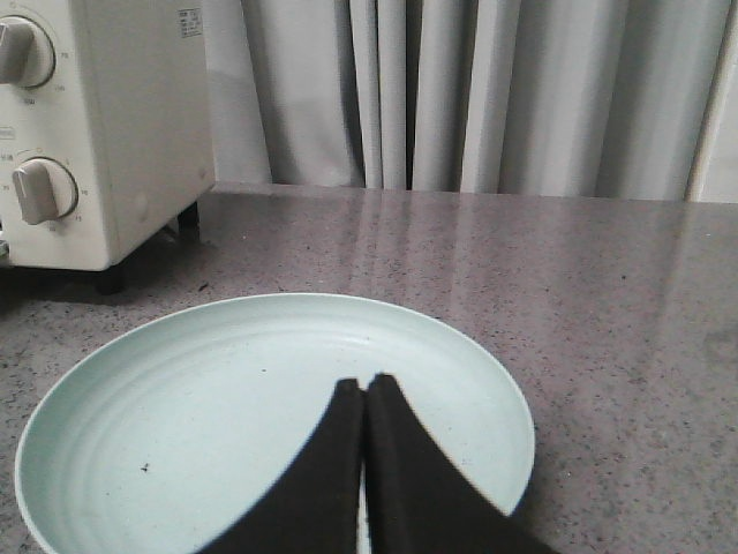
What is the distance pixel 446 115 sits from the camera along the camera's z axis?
0.641 metres

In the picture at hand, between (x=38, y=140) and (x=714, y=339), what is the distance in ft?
1.359

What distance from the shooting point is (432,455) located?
8.3 cm

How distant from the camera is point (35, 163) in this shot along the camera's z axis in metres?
0.319

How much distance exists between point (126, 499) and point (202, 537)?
36mm

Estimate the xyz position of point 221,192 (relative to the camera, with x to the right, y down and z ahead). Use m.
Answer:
(-0.166, -0.079, 0.621)

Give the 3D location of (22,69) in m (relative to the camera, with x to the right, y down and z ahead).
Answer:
(-0.186, -0.103, 0.301)

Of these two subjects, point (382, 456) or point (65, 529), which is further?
point (65, 529)

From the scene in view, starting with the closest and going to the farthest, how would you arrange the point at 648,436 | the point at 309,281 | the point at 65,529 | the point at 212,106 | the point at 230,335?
the point at 65,529
the point at 648,436
the point at 230,335
the point at 309,281
the point at 212,106

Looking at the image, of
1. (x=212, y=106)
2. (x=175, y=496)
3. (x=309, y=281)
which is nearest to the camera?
(x=175, y=496)

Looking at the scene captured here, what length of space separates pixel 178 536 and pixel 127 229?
22.2 cm

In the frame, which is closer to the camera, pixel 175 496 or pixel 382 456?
pixel 382 456

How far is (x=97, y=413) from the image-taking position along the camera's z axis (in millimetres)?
244

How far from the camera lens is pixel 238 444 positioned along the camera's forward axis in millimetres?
240

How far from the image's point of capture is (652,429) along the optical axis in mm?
266

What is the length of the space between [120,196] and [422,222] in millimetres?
286

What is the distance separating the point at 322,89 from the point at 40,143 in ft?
1.261

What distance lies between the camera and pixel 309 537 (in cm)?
6.3

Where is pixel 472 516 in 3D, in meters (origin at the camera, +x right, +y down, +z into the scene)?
(0.012, 0.030, 0.067)

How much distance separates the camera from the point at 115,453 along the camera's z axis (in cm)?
23.1

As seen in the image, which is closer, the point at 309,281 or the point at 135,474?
the point at 135,474

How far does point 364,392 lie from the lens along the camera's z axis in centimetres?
10.4

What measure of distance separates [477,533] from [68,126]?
0.330 metres
